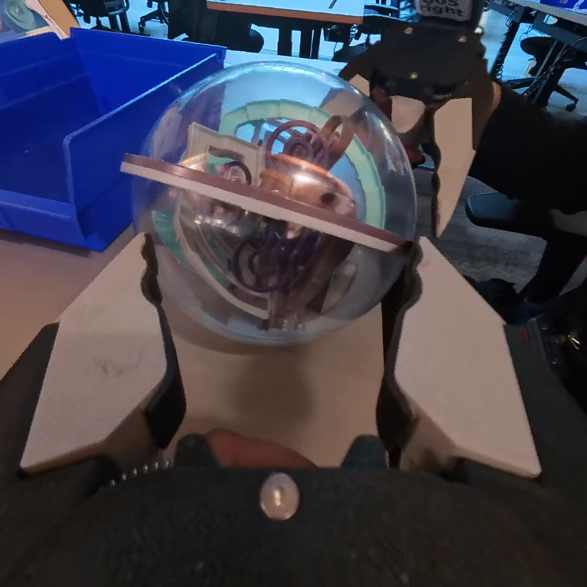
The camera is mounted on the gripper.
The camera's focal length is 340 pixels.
Question: If you measured from the camera, would the point at [274, 287] or the point at [160, 334] be closer?
Answer: point at [160, 334]

Question: Estimate how far from the lens the point at [105, 413] is. In meters, please. Round it. Just the number.
Answer: 0.07

Question: Tell me the distance between the camera and the point at [398, 162]. In meters, please. Round it. Just the number.
Answer: 0.14

Question: Farther one, the point at [150, 334] or the point at [232, 578]?
Answer: point at [150, 334]

Question: Distance of the point at [150, 334] relative to the point at [232, 578] (meters)? Round it. Just the number.
Answer: 0.05

Question: What distance separates the point at [502, 216] from the camera (meters)? Round it. Just the number.
Answer: 0.48

Question: Distance, the point at [105, 413] to the point at [502, 216] (meters)? Round it. Just the number.
Answer: 0.55

Question: how far apart the point at [274, 287] and the point at [398, 162]
In meters, please. Round it. Just the number.
Answer: 0.08

